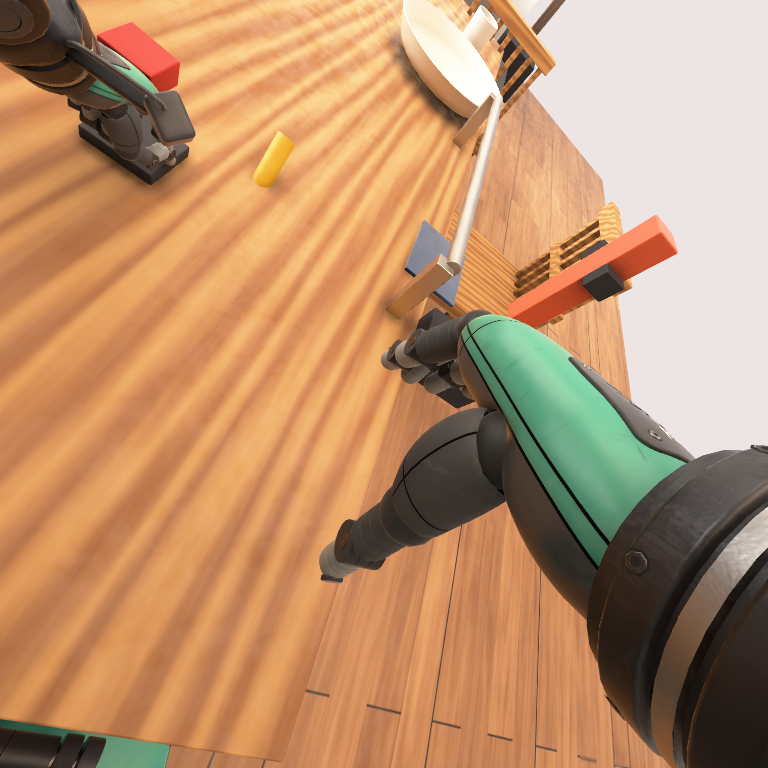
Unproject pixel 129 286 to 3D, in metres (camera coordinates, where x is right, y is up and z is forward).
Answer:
(-0.270, 0.103, 0.376)

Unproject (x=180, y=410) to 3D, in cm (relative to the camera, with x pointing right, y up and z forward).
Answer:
(-20.9, -2.7, 36.4)

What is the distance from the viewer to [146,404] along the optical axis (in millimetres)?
349

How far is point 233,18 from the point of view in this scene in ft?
2.019

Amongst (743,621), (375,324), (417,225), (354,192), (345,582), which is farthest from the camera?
(345,582)

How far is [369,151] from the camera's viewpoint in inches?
27.96

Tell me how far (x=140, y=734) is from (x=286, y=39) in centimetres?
101.7

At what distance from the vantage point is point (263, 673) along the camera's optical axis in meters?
0.329

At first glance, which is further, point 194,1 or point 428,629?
point 428,629

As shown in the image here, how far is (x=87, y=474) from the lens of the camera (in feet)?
1.006

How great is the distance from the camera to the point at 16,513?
0.276 meters

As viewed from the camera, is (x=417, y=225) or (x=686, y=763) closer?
(x=686, y=763)

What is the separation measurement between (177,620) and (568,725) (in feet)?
6.145

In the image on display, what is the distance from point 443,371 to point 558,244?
55.03 inches

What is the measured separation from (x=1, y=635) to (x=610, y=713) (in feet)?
7.420

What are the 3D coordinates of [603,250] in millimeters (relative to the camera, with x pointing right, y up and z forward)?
(240, 146, 388)

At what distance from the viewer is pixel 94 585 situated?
0.939 feet

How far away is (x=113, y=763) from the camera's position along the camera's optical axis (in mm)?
572

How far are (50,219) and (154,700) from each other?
1.479 ft

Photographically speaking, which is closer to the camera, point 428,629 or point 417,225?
point 417,225

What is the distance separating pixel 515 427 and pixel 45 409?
0.391 metres

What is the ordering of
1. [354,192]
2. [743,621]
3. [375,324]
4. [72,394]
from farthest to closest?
[354,192]
[375,324]
[72,394]
[743,621]

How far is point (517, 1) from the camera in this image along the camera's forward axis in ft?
11.626
